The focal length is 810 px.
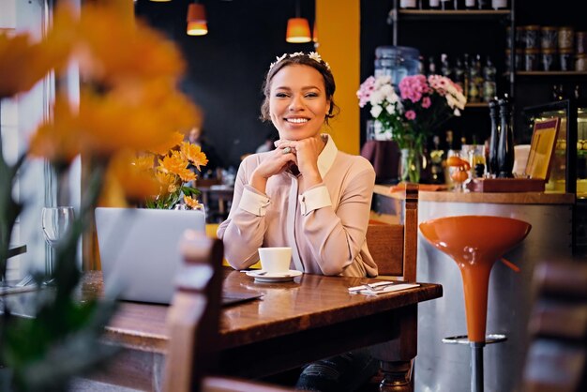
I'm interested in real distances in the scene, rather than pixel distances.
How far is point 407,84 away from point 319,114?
2295mm

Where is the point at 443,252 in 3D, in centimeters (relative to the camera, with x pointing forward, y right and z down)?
(371, 69, 26)

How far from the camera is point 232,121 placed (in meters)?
10.2

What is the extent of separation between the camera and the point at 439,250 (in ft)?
12.2

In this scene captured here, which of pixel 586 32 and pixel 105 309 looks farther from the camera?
pixel 586 32

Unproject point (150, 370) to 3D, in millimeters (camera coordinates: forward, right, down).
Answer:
(1365, -242, 296)

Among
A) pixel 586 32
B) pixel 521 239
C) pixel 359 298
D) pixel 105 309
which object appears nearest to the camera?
pixel 105 309

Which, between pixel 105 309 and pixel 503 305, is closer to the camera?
pixel 105 309

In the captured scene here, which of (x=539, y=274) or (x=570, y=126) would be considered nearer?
(x=539, y=274)

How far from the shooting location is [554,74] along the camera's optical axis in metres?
6.75

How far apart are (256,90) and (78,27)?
987 centimetres

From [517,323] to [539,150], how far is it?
88cm

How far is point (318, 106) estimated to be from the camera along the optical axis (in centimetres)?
265

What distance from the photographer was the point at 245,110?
10156mm

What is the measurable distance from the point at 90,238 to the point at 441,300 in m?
1.74

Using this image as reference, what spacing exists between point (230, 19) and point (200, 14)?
1.94 metres

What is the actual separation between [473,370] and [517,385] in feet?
1.17

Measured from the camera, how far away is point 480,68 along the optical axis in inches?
270

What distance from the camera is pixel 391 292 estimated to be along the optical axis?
6.01 ft

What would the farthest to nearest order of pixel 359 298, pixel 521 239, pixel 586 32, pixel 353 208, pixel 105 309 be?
pixel 586 32, pixel 521 239, pixel 353 208, pixel 359 298, pixel 105 309

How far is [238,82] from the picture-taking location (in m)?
10.2

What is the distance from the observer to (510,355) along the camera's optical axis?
3.51m

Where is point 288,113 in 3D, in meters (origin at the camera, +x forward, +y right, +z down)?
(2.63, -0.02, -0.27)
